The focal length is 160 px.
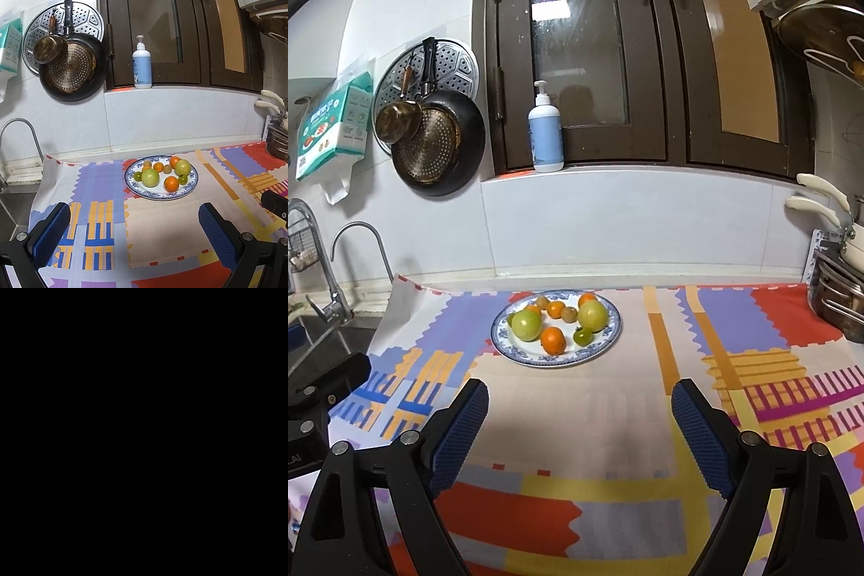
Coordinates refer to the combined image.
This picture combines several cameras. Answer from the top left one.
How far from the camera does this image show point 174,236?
0.888 feet

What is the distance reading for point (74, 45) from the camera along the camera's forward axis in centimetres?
35.0

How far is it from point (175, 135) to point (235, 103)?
294 mm

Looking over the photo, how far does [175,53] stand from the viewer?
52.8cm

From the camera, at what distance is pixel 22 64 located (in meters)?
0.36

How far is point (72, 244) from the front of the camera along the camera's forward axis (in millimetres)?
245

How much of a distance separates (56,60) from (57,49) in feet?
0.13

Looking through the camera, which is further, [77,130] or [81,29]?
[77,130]

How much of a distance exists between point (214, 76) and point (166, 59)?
0.692ft

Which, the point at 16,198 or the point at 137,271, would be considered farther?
the point at 16,198

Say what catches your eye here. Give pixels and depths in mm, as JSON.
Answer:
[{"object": "blue-rimmed white china plate", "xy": [192, 187], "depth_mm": 391}, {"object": "patterned worktop cloth", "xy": [162, 223], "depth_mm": 304}]

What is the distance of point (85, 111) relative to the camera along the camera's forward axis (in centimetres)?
48.0

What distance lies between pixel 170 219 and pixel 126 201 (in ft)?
0.40

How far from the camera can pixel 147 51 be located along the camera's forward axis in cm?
44.6

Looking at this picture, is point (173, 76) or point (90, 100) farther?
point (173, 76)

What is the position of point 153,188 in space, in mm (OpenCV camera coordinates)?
(29, 121, 416)

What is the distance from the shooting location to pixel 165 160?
0.54 m

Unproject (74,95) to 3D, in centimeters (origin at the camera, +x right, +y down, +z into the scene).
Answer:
(-21.0, -15.3, 42.6)
